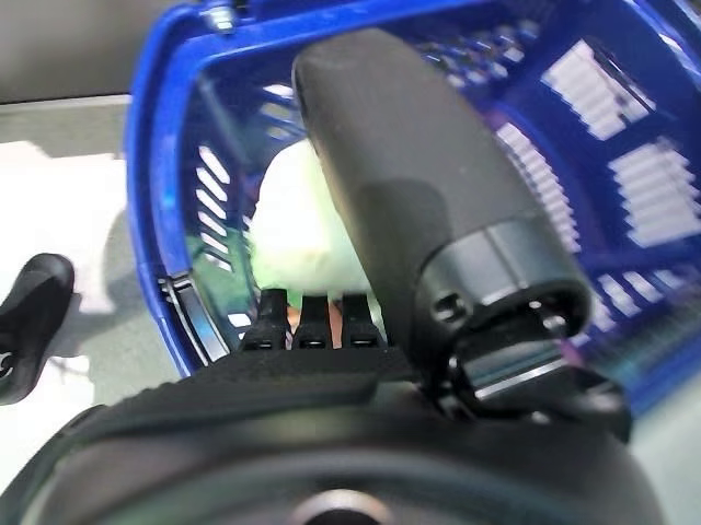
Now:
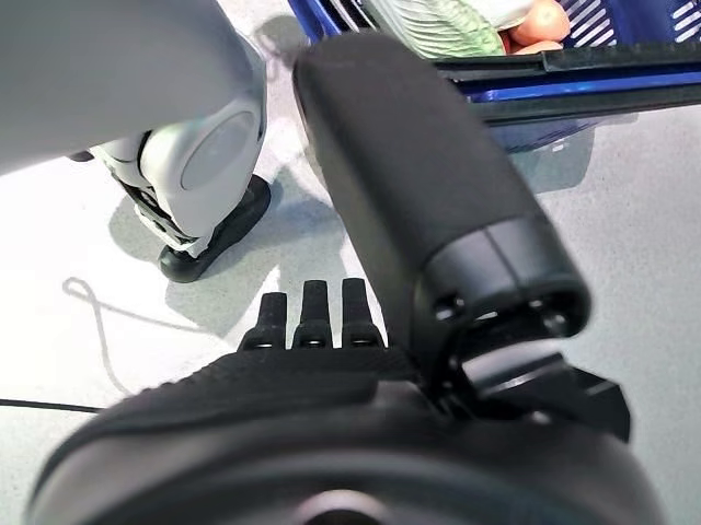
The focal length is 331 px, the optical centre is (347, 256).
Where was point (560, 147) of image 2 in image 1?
hidden
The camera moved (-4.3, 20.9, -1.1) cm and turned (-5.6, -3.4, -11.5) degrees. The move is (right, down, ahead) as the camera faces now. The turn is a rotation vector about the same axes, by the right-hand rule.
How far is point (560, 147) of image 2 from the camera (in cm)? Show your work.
Same point in image 1: hidden, so can't triangulate
Depth ≈ 56.7 cm
